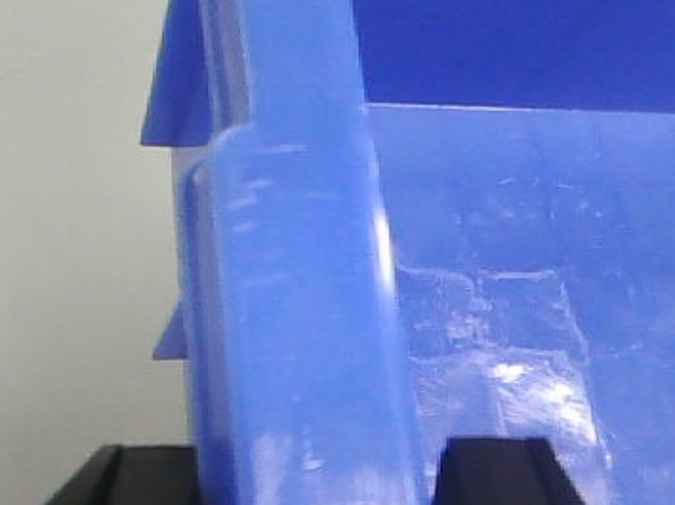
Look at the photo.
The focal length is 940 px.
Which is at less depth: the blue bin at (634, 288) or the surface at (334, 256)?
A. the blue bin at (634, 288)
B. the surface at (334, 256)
B

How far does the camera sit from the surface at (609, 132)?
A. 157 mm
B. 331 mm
B

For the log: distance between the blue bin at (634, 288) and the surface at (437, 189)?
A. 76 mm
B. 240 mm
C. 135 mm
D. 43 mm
A

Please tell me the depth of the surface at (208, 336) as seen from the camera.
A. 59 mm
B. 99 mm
B

